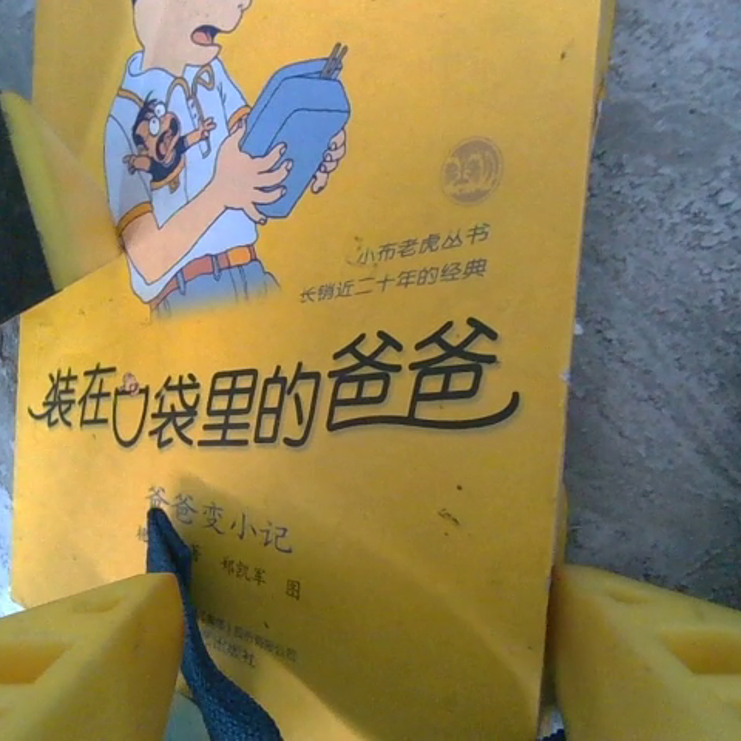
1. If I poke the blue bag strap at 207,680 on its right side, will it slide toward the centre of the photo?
No
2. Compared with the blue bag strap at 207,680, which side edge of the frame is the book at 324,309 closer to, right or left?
Right
